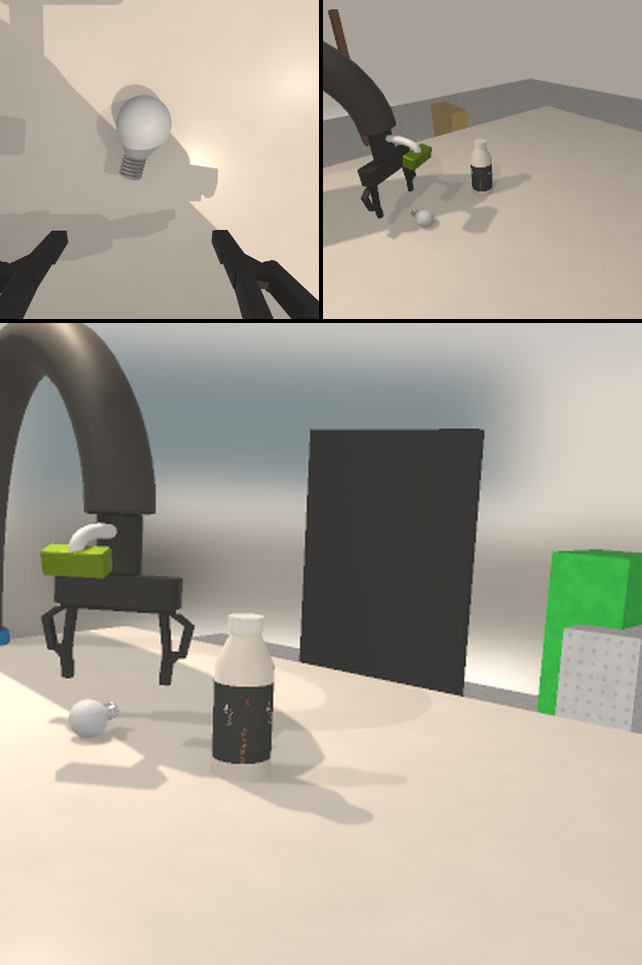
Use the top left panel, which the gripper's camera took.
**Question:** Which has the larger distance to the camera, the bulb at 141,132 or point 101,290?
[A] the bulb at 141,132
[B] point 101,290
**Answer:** B

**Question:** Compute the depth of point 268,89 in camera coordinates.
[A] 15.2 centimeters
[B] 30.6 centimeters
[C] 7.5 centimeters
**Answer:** A

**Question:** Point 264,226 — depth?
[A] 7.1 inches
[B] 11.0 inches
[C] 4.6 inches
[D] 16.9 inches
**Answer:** A

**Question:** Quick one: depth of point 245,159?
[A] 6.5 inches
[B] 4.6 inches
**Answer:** A

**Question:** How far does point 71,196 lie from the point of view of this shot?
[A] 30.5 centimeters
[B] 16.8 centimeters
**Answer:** B

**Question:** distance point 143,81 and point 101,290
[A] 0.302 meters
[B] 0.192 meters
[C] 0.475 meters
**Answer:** B

